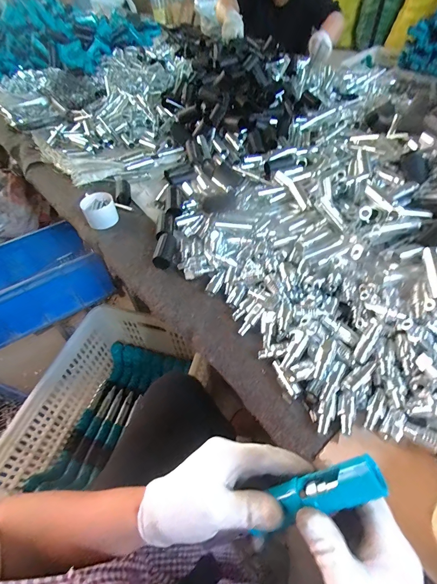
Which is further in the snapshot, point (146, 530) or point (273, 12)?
point (273, 12)

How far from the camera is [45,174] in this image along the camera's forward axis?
2.662 ft

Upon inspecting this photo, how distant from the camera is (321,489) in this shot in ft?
0.805

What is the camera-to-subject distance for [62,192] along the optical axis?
75.1 cm

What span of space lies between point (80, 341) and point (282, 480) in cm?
70.5

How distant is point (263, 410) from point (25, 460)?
66.4cm

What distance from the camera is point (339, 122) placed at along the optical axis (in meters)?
0.804

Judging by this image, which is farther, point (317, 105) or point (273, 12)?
point (273, 12)

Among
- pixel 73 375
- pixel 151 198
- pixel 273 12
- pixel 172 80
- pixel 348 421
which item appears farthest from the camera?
pixel 273 12

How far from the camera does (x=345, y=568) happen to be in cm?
21.0

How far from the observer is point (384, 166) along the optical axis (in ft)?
2.039

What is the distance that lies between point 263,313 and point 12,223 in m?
1.534

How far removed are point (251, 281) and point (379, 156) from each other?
40.1 cm

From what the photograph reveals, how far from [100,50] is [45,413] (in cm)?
157.1

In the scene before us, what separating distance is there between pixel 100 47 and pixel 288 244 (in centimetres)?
153.3

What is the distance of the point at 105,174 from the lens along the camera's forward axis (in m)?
0.753

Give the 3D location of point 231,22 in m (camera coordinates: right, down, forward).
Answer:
(0.049, -1.032, 1.160)

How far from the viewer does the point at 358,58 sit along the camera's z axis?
221.9 cm

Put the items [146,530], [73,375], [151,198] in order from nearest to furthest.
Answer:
1. [146,530]
2. [151,198]
3. [73,375]

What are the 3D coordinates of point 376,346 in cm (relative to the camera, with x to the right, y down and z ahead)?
(19.8, 6.8, 38.1)

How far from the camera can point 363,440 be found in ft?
1.151

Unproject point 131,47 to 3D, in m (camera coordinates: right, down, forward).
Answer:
(-0.417, -1.164, 1.444)

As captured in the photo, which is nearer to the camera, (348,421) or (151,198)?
(348,421)
